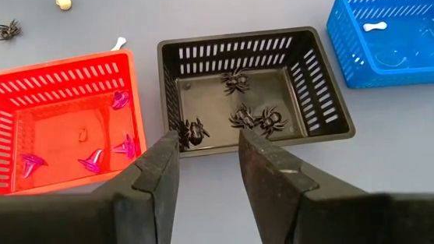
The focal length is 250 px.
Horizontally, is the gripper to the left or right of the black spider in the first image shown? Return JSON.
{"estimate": "right"}
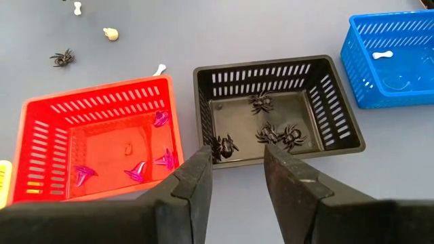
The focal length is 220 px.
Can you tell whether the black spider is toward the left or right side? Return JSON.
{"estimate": "left"}
